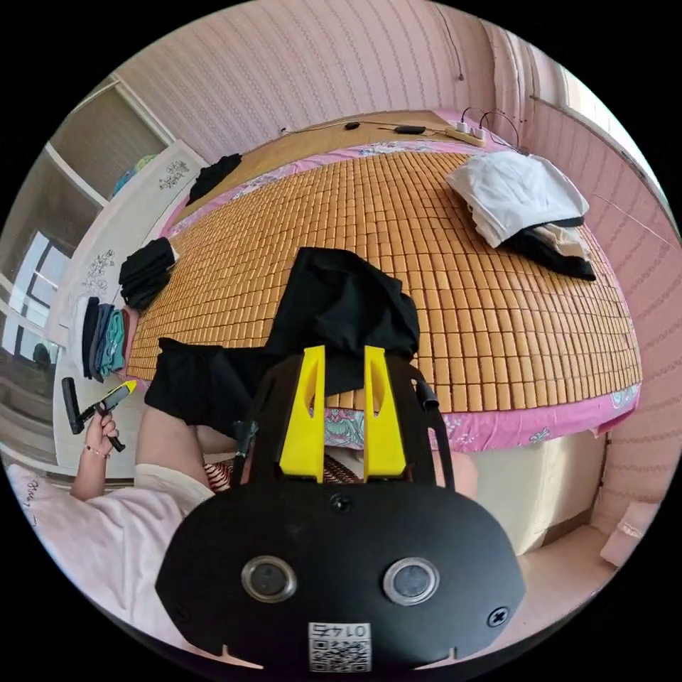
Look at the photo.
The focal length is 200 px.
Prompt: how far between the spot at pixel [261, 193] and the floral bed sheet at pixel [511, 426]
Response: Roughly 110.2 cm.

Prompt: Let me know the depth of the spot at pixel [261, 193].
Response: That's 66.7 cm.

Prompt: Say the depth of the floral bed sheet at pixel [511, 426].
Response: About 24.0 cm.

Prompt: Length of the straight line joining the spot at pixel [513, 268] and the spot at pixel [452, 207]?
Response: About 22.5 cm, straight-line.

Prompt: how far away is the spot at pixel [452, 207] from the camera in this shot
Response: It's roughly 38.7 cm from the lens.

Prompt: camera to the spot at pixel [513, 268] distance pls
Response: Estimated at 30.1 cm.

